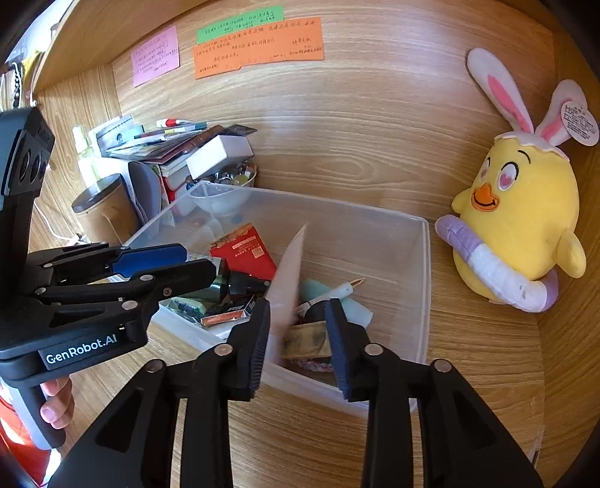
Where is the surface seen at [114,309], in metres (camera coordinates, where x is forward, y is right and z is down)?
(0.066, -0.069, 0.023)

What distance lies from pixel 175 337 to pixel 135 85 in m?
0.481

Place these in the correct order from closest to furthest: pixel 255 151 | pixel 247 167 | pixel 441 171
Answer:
pixel 441 171
pixel 247 167
pixel 255 151

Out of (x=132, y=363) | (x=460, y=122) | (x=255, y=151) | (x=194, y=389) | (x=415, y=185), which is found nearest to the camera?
(x=194, y=389)

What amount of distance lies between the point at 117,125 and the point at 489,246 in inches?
23.91

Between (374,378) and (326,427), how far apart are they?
0.110 m

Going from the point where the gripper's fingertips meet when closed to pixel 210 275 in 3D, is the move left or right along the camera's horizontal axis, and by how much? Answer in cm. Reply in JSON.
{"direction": "left", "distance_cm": 5.4}

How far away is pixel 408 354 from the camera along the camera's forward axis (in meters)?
0.112

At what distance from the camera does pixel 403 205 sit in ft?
1.000

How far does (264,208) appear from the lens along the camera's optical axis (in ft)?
0.810

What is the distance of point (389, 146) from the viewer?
0.261 meters

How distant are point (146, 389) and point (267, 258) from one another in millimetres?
179

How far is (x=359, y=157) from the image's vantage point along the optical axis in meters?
0.286

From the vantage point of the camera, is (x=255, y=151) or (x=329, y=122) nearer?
(x=329, y=122)

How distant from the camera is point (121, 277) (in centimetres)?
15.3

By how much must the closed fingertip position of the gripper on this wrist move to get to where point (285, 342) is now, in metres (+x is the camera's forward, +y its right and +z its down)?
(0.028, -0.009, 0.030)

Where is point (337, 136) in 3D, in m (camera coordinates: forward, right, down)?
(0.278, 0.055, -0.149)

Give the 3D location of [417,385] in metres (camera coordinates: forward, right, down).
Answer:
(0.061, 0.041, 0.046)

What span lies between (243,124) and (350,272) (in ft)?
0.864

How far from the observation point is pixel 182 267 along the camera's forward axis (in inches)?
4.76

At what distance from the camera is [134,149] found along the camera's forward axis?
26.1 cm

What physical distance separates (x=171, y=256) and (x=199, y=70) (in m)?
0.313

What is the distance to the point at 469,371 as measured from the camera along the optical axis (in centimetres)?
14.1

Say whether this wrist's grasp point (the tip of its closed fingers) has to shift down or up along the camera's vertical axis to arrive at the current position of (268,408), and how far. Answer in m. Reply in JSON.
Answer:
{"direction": "down", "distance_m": 0.085}

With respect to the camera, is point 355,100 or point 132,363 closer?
point 132,363

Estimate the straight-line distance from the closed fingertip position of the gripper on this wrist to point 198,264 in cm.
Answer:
6.5

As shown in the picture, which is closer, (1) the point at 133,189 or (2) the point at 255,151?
(1) the point at 133,189
